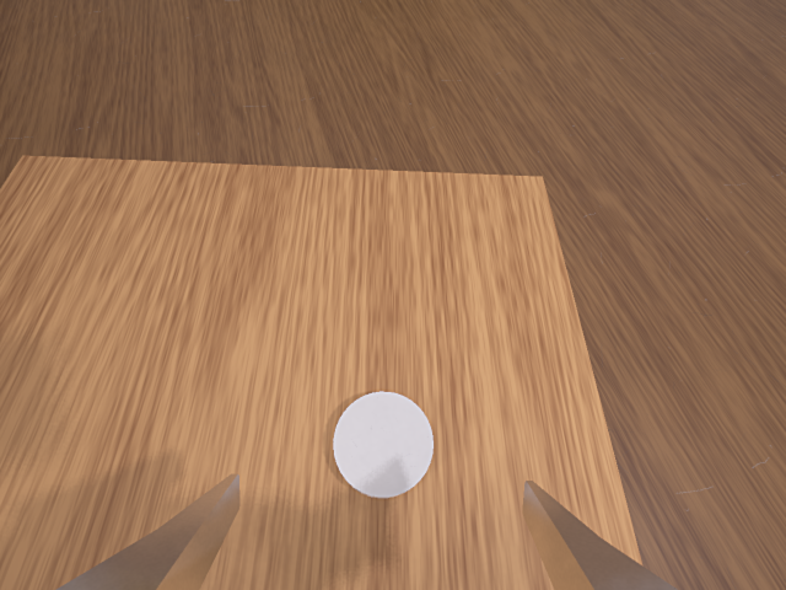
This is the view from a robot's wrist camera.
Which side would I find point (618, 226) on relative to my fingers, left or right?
That's right.
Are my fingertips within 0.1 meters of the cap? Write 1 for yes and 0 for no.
1
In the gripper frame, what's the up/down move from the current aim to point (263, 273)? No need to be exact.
I'd say 0.06 meters up.
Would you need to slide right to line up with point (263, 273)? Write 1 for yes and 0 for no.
0
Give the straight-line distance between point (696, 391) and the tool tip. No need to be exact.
That's about 0.21 meters.
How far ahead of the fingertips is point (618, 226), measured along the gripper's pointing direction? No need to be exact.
Estimated 0.18 meters.
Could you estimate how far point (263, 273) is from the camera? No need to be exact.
Depth: 0.26 meters.
